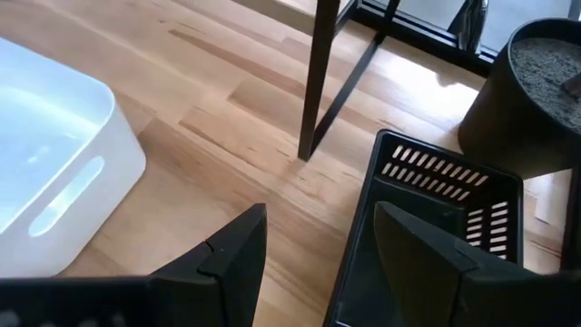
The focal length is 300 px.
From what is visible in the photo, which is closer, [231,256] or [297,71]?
[231,256]

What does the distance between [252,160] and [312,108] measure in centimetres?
8.9

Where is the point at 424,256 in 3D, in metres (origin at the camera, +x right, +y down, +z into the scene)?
(0.031, 0.023, 0.073)

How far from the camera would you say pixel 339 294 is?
0.176 m

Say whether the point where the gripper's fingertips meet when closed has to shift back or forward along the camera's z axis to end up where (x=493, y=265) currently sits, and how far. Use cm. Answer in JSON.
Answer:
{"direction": "back", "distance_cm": 4.7}

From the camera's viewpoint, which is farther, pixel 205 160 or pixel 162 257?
pixel 205 160

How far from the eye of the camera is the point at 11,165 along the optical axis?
0.248 m

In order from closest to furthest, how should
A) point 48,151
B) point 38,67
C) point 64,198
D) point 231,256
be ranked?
point 231,256 < point 64,198 < point 38,67 < point 48,151

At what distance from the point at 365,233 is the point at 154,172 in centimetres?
18.8

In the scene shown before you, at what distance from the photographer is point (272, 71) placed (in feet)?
1.040

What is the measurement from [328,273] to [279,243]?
45 mm

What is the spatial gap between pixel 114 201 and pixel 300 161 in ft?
0.515

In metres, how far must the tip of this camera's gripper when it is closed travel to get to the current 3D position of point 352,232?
0.089

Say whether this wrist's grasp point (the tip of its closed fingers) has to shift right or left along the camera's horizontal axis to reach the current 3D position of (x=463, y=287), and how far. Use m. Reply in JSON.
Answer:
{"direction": "right", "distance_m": 0.022}

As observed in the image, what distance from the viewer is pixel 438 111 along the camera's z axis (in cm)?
31.0

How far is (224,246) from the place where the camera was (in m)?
0.070

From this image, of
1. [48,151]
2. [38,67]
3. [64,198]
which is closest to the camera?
[64,198]

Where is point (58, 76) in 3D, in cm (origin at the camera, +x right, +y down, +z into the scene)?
(-18.0, -6.6, 21.8)

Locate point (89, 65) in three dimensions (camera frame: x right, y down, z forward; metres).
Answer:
(-0.218, -0.103, 0.303)

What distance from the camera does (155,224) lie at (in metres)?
0.236

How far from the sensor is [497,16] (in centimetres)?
37.1

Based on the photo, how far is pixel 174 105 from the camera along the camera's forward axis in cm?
28.9

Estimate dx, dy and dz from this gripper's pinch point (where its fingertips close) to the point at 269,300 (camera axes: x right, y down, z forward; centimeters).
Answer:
(-3.3, 8.1, 10.9)

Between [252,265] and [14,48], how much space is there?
0.835 ft

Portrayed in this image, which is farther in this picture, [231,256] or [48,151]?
[48,151]

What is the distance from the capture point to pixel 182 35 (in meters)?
0.331

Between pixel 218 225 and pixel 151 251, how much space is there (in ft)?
0.175
